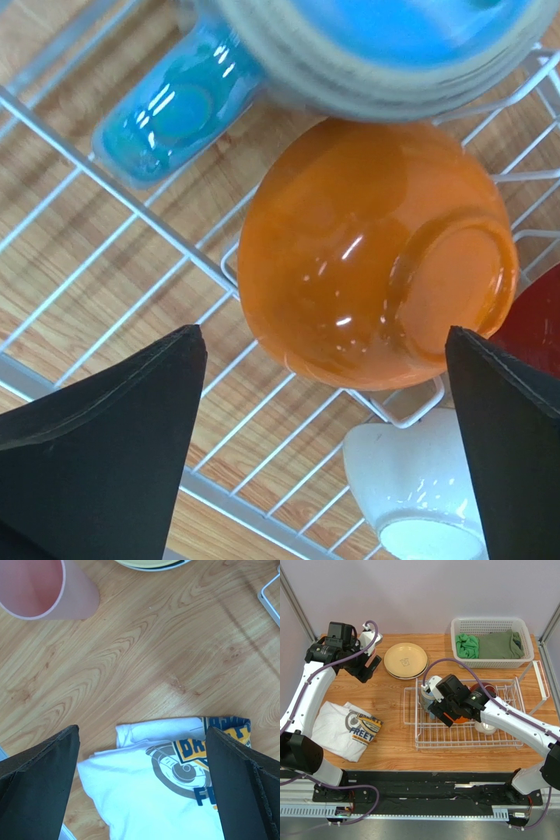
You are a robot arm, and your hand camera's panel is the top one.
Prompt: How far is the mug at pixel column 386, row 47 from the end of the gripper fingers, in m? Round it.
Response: 0.08

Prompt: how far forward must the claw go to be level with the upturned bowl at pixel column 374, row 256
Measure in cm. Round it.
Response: 2

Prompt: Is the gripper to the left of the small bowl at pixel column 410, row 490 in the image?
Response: yes

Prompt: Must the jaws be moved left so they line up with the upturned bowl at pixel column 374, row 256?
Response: no

